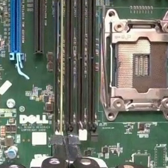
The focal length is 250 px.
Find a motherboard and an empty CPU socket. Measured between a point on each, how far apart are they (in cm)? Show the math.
Motherboard: at (2, 25), depth: about 22.7 cm
Empty CPU socket: at (140, 67), depth: about 23.1 cm
Offset across the image: about 13.3 cm
Depth offset = 23.1 - 22.7 = 0.4 cm
Straight-line distance = sqrt(offset across the image^2 + depth offset^2) = sqrt(13.3^2 + 0.4^2) = 13.3 cm
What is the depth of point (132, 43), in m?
0.23
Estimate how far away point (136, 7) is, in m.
0.23
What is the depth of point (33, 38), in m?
0.23
